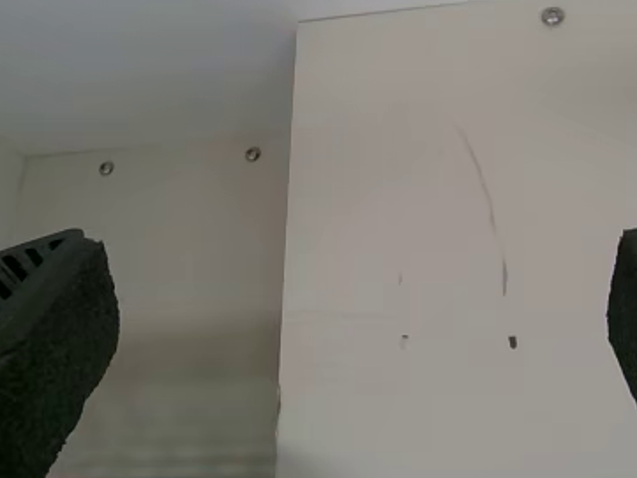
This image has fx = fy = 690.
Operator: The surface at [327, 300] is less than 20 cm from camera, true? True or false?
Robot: false
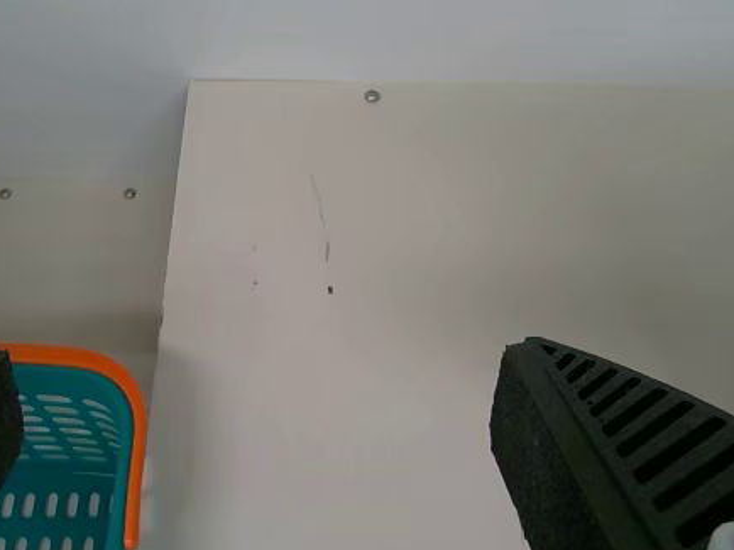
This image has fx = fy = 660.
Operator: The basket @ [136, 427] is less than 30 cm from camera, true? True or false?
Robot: false
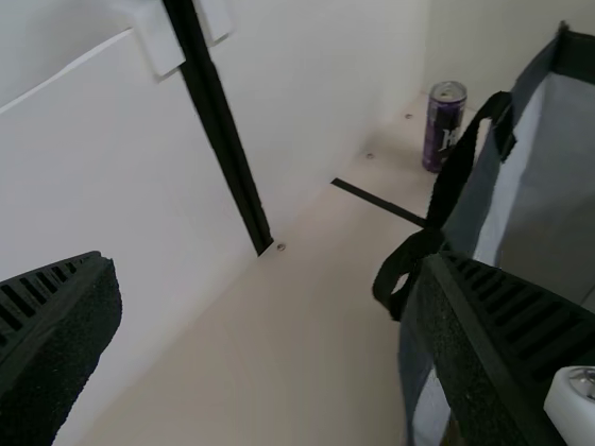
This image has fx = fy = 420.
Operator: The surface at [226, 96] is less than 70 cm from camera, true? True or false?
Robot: true
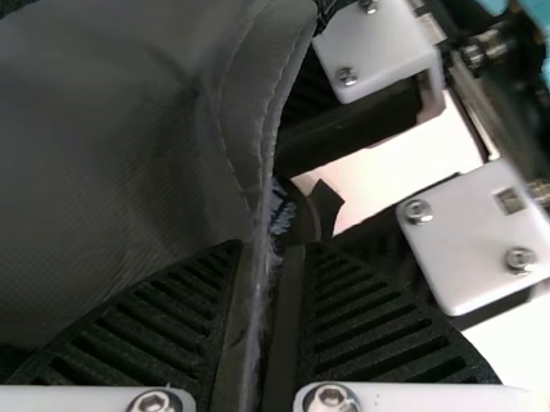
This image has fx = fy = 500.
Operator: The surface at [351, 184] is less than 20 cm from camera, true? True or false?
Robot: false
